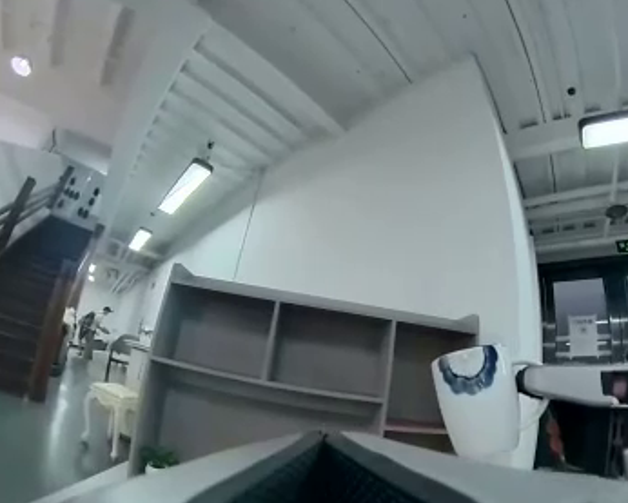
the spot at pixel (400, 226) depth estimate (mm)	1238
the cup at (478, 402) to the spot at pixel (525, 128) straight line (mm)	2350
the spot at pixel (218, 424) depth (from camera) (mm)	673
